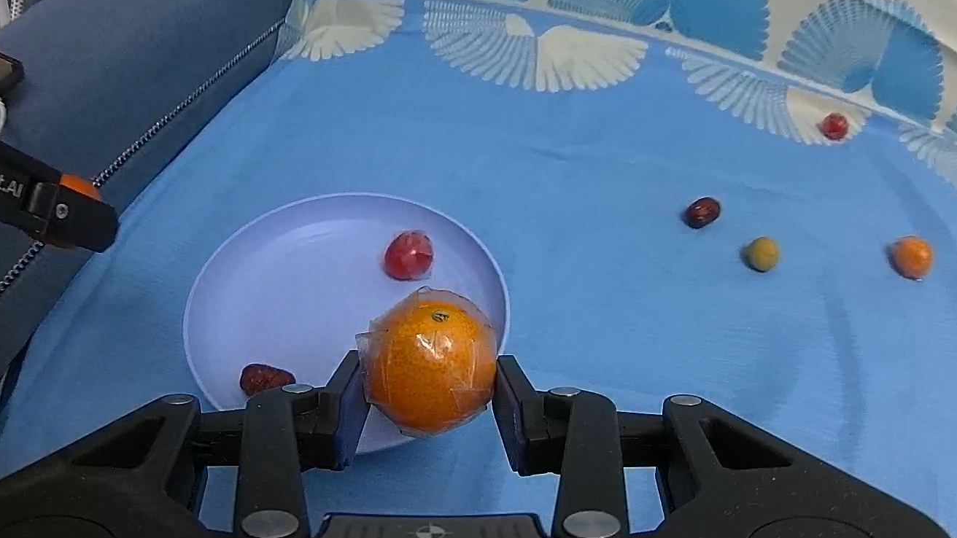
Treating the picture as a map oriented with north at the top, which is further south: the orange located at 427,356 or the red fruit located at 410,251? The orange
Reading the picture downward from its upper edge, which comes last, the red fruit located at 410,251 or the orange located at 427,356? The orange
